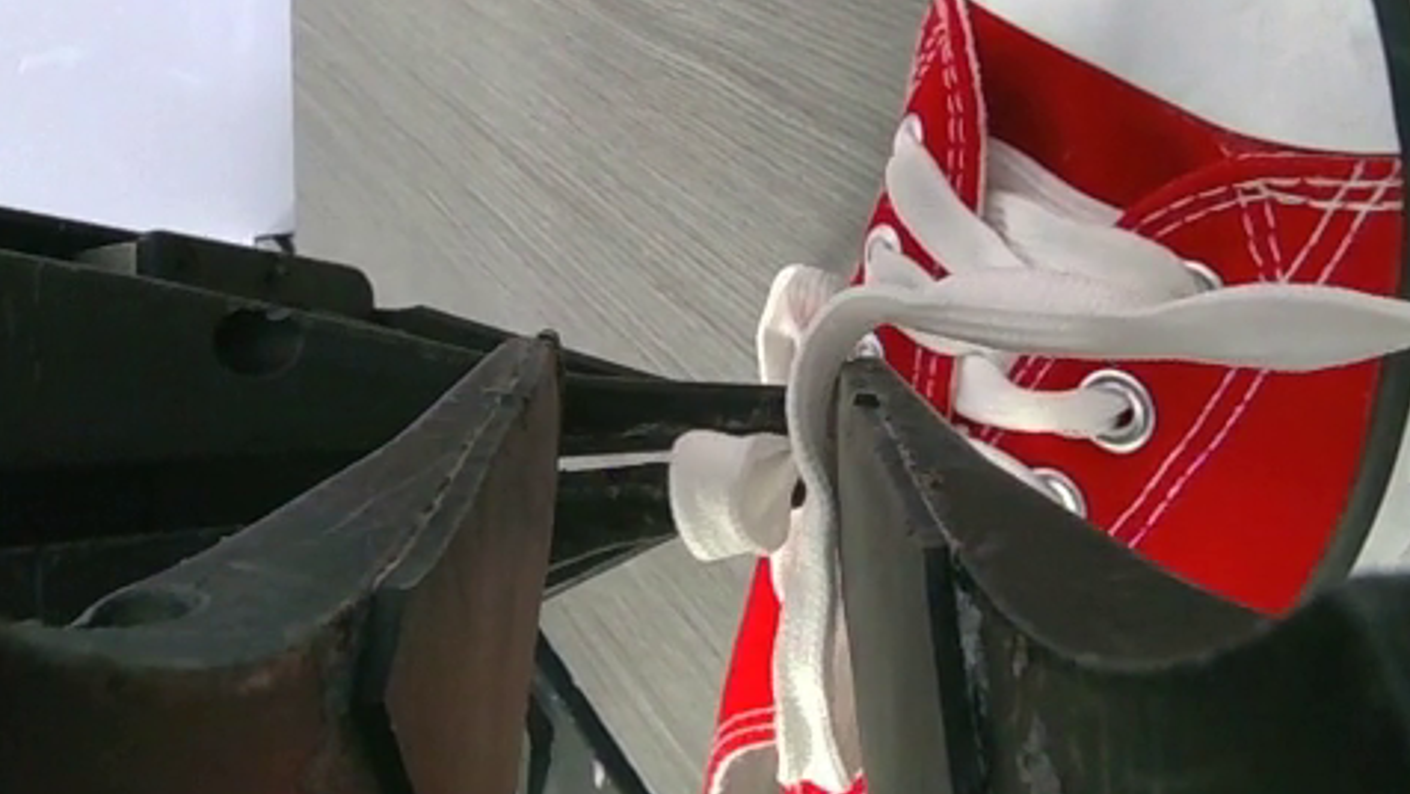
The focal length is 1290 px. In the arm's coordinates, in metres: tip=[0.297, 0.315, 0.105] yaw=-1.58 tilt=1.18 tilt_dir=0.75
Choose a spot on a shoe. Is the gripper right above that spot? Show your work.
Shoe: pixel (1236, 285)
Where the gripper would land: (954, 337)
Offset right in the picture ~ 0.037 m
Offset up in the picture ~ 0.012 m
Picture right, in the arm's axes = (cos(yaw), sin(yaw)) = (cos(-1.58), sin(-1.58)) = (-0.009, -1.000)
Picture up, in the arm's axes = (-sin(yaw), cos(yaw)) = (1.000, -0.009)
Move = offset right * picture right + offset up * picture up = 0.037 * (-0.009, -1.000) + 0.012 * (1.000, -0.009) = (0.012, -0.037) m
Goal = tip + move = (0.297, 0.315) + (0.012, -0.037) = (0.309, 0.278) m
Distance to move = sqrt(0.012**2 + (-0.037)**2) = 0.039 m
Lined up (within 0.02 m)? 0.039 >= 0.02, so no
